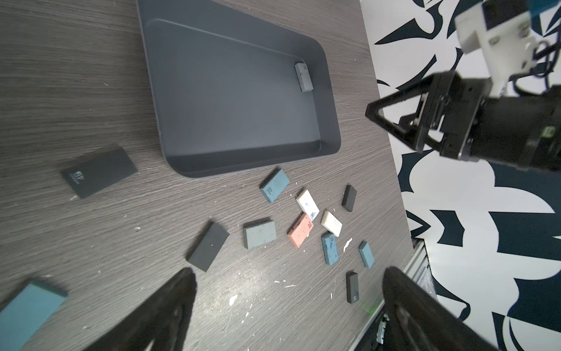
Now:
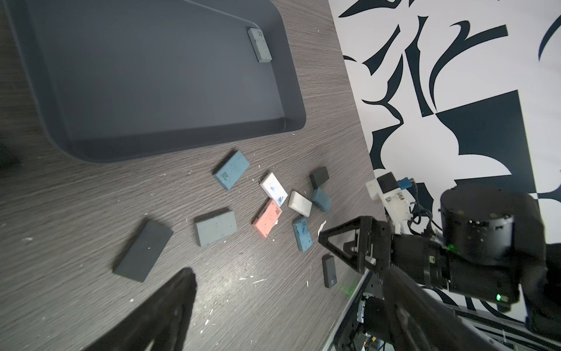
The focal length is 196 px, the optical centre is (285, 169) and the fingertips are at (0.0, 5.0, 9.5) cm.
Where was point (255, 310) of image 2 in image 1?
[285, 311]
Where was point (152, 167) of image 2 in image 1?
[217, 179]
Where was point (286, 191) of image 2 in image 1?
[318, 208]
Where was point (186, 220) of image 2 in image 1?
[237, 225]
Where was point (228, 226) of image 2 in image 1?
[269, 234]
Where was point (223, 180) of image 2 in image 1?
[267, 193]
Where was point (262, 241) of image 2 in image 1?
[294, 250]
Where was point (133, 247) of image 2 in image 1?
[201, 242]
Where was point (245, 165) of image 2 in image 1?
[286, 182]
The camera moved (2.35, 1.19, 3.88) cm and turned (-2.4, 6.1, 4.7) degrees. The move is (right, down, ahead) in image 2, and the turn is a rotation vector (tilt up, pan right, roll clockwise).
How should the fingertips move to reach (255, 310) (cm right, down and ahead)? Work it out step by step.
Same point in image 1: (285, 311)
Lens distortion: small
Corrected for the turn = (285, 311) rotated by (2.4, -6.1, -4.7) degrees = (275, 300)
Parallax in x = 275 - 255 = 20 px
Pixels from centre = 275 - 285 = -10 px
Depth = (focal length * move right - pixels from centre * move ahead) / parallax = (196 * 2.35 - (-10) * 3.88) / 20 = (460.6 - (-38.8)) / 20 = 499.4 / 20 = 25.0 cm
Right of the camera ≈ -3.9 cm
Down from the camera ≈ 16.9 cm
Offset = (right, down, depth) - fingertips = (-3.9, 16.9, 25.0) - (0.0, 5.0, 9.5) = (-3.9, 11.9, 15.5) cm
Between the fingers? no
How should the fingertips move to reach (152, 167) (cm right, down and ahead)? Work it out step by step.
Same point in image 1: (217, 179)
Lens distortion: small
Corrected for the turn = (217, 179) rotated by (2.4, -6.1, -4.7) degrees = (194, 178)
Parallax in x = 194 - 152 = 42 px
Pixels from centre = 194 - 285 = -91 px
Depth = (focal length * move right - pixels from centre * move ahead) / parallax = (196 * 2.35 - (-91) * 3.88) / 42 = (460.6 - (-353.08)) / 42 = 813.68 / 42 = 19.4 cm
Right of the camera = (x - centre x) * depth / focal length = (152 - 285) * 19.4 / 196 = -13.2 cm
Down from the camera = (y - centre y) * depth / focal length = (167 - 169) * 19.4 / 196 = -0.2 cm
Offset = (right, down, depth) - fingertips = (-13.2, -0.2, 19.4) - (0.0, 5.0, 9.5) = (-13.2, -5.2, 9.9) cm
Between the fingers? no
